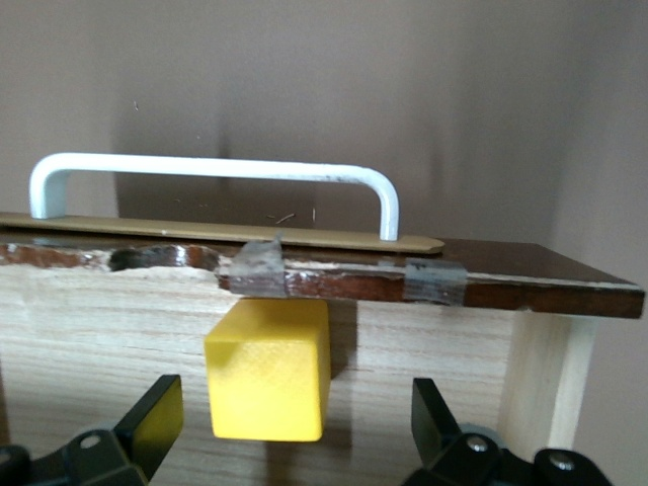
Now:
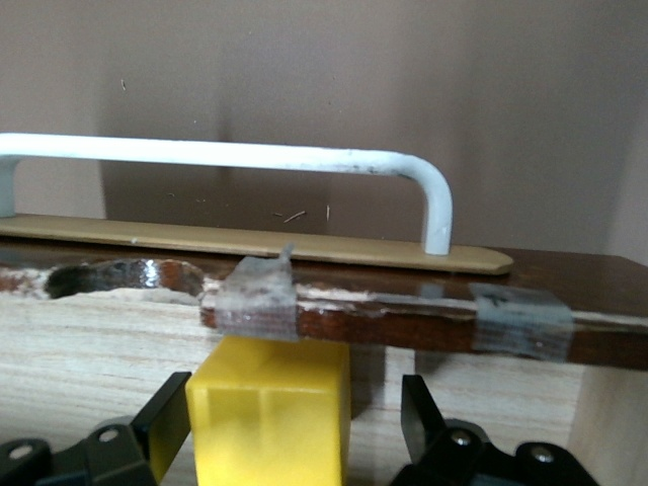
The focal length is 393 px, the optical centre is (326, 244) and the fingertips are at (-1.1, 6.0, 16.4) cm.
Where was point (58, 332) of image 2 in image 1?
[91, 312]
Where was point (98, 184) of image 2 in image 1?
[113, 192]
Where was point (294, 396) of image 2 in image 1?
[284, 346]
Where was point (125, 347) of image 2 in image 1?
[146, 324]
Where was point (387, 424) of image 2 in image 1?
[360, 382]
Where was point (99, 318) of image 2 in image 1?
[126, 300]
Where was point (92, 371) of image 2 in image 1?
[119, 344]
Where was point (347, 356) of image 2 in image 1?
[326, 324]
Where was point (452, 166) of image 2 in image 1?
[417, 175]
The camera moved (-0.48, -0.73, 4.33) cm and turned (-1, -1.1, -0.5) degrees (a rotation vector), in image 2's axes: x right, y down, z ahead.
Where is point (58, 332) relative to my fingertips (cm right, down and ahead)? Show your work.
Same point in image 1: (91, 312)
Lens distortion: small
Corrected for the turn = (91, 312) rotated by (1, 1.1, 0.5) degrees = (101, 302)
Parallax in x = 101 − 58 = 43 px
Pixels from centre = 101 − 326 = -225 px
Depth = (focal length × move right − pixels from centre × move ahead) ÷ parallax = (393 × (-0.48) − (-225) × 4.33) ÷ 43 = (-188.64 − (-974.25)) ÷ 43 = 785.61 ÷ 43 = 18.3 cm
Right of the camera ≈ -12.7 cm
Down from the camera ≈ 4.2 cm
Offset = (right, down, depth) − fingertips = (-12.7, 4.2, 18.3) − (-1.1, 6.0, 16.4) = (-11.6, -1.8, 1.9) cm
If I closed now, would that point be between the fingertips? no
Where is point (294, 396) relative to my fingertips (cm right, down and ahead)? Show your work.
Same point in image 1: (284, 346)
Lens distortion: small
Corrected for the turn = (284, 346) rotated by (1, 1.1, 0.5) degrees = (291, 338)
Parallax in y = 338 − 396 = -58 px
Pixels from centre = 338 − 244 = 94 px
Depth = (focal length × move down − pixels from centre × move ahead) ÷ parallax = (393 × (-0.73) − 94 × 4.33) ÷ (-58) = (-286.89 − 407.02) ÷ (-58) = -693.91 ÷ (-58) = 12.0 cm
Right of the camera = (x − centre x) × depth ÷ focal length = (294 − 326) × 12.0 ÷ 393 = -1.0 cm
Down from the camera = (y − centre y) × depth ÷ focal length = (396 − 244) × 12.0 ÷ 393 = 4.6 cm
Offset = (right, down, depth) − fingertips = (-1.0, 4.6, 12.0) − (-1.1, 6.0, 16.4) = (0.1, -1.4, -4.4) cm
If I closed now, would that point be between the fingertips? no
